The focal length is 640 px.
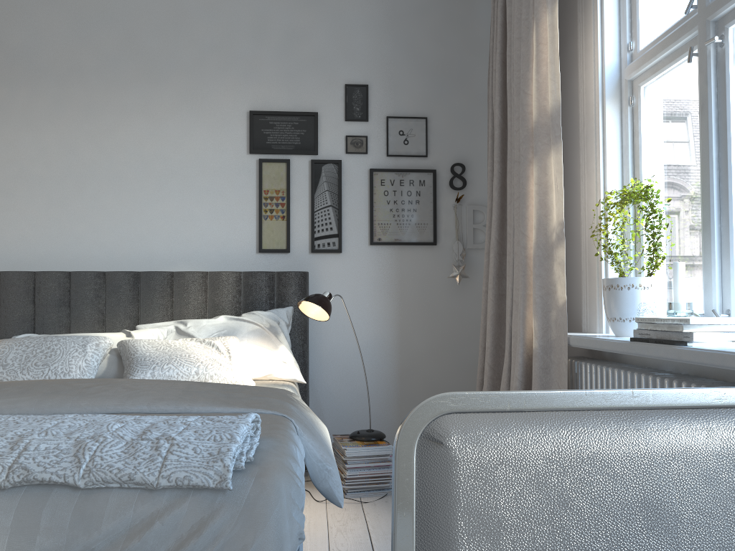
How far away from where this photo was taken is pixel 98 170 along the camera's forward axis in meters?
3.34

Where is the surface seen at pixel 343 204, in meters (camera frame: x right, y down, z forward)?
(-0.13, -0.45, 3.45)

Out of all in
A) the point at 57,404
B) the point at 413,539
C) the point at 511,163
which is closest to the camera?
the point at 413,539

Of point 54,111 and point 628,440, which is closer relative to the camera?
point 628,440

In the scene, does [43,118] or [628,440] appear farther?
[43,118]

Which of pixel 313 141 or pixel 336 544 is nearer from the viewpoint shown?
pixel 336 544

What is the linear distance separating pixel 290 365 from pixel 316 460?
0.98 meters

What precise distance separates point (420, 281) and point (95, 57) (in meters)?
2.10

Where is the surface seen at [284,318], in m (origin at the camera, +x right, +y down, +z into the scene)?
(-0.41, 0.15, 3.15)

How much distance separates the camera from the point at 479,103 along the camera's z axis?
11.6ft

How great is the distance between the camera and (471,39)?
11.6 ft

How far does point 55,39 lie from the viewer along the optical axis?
334cm

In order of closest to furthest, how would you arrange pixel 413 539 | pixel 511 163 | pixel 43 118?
pixel 413 539 → pixel 511 163 → pixel 43 118

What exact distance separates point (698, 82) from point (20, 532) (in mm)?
2286

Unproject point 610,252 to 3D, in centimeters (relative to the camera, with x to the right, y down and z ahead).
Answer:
(92, -13, 240)

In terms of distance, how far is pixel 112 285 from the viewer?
3.17 meters

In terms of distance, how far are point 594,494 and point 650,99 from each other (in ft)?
7.71

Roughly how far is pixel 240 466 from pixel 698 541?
99 centimetres

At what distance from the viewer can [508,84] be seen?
2.98 m

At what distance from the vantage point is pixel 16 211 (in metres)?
3.29

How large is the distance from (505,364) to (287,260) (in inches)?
50.7

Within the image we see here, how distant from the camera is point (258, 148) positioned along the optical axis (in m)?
3.41

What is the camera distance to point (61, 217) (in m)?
3.31
